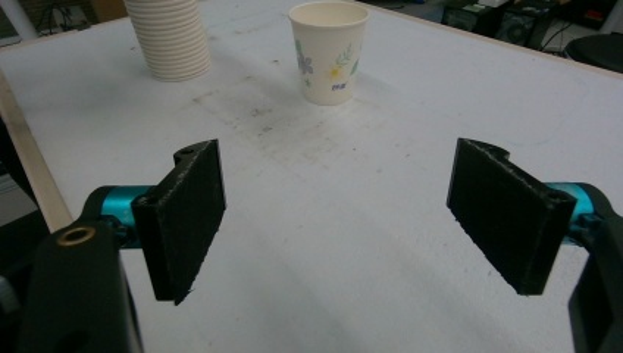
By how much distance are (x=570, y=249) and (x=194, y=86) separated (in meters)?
0.365

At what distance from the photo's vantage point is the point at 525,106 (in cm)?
31.6

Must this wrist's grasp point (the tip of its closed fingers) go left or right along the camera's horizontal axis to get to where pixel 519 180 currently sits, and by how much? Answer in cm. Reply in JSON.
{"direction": "right", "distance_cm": 4.2}

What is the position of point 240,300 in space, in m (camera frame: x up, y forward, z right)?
(-0.070, 0.179, -0.040)

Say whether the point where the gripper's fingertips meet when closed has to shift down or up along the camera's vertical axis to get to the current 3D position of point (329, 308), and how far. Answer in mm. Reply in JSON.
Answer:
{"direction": "down", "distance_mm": 66}

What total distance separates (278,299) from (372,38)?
389 mm

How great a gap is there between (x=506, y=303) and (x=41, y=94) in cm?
47.1

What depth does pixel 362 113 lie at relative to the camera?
0.312 metres

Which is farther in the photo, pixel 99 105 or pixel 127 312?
pixel 99 105

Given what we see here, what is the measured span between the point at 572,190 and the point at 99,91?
0.418 meters

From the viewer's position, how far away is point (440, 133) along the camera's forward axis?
287 mm

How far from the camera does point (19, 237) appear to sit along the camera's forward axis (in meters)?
0.334

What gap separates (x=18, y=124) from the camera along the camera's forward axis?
31.0cm

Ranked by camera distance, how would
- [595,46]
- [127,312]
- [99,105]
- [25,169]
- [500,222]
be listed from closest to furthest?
[127,312] → [500,222] → [25,169] → [99,105] → [595,46]

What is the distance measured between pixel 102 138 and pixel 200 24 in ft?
0.545

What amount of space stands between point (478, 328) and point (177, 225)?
164 millimetres

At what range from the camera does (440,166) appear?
0.837 ft

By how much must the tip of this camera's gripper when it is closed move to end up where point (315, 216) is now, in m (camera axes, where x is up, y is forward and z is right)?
(-0.022, 0.109, -0.006)

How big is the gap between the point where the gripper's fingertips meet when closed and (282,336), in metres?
0.096

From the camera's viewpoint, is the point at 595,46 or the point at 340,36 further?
the point at 595,46

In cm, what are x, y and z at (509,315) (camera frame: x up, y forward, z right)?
(-7.5, 17.0, 10.6)

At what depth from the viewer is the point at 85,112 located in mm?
324

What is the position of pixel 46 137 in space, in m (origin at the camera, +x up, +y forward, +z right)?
(0.036, 0.294, -0.246)

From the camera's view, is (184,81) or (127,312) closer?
(127,312)

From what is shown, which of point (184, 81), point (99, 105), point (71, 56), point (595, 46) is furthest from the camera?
point (595, 46)

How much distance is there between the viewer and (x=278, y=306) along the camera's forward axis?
176 millimetres

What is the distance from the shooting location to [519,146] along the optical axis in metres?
0.272
